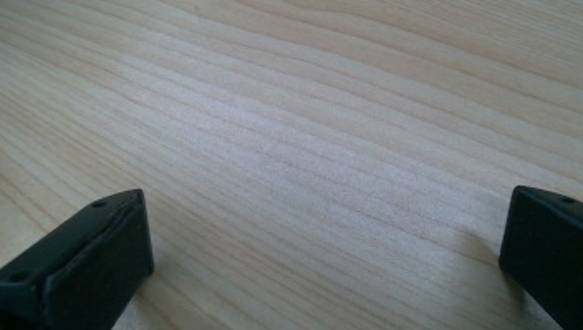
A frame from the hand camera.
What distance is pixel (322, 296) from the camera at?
9.3 cm

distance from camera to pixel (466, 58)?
13.1 cm

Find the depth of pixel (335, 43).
13.5 cm

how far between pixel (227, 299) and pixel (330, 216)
3.6 cm

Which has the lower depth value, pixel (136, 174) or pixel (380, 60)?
Pixel (136, 174)

